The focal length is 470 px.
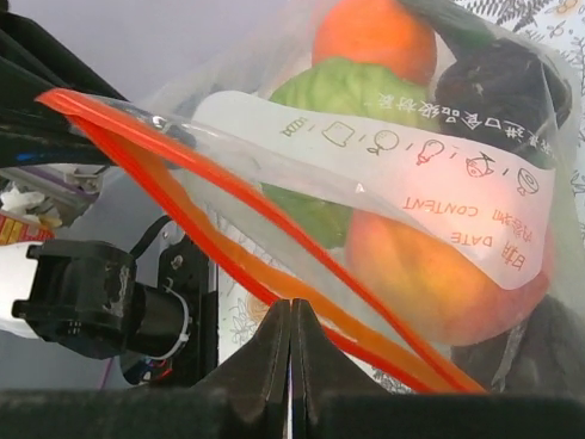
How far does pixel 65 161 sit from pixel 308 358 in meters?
0.100

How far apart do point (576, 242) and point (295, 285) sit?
7.79 inches

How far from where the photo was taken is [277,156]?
0.519 ft

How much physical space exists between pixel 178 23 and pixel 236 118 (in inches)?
16.18

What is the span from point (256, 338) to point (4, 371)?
726mm

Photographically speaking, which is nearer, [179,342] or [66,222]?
[179,342]

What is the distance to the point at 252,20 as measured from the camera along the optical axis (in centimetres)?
52.9

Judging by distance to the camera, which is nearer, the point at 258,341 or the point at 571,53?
the point at 258,341

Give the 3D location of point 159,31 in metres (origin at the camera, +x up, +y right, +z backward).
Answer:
(0.208, -0.148, -0.534)

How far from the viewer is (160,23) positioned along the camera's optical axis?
1.725 ft

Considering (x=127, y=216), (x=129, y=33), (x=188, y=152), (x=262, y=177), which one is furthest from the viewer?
(x=127, y=216)

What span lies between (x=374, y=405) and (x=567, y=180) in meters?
0.305

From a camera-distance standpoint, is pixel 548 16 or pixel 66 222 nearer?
pixel 548 16

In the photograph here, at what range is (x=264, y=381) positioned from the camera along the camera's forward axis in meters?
0.081

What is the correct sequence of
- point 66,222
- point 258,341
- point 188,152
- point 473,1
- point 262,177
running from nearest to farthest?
point 258,341
point 188,152
point 262,177
point 473,1
point 66,222

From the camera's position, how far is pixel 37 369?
611 mm

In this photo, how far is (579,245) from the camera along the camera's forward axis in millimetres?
267

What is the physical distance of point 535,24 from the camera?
1.155 feet

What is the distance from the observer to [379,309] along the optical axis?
0.154 meters

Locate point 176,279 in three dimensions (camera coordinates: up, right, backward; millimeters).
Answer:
(-64, -122, -490)

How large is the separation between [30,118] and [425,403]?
0.137m

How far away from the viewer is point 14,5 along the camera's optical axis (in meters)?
0.499

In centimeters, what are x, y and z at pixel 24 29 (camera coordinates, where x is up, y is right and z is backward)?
(6.7, -9.4, -16.8)
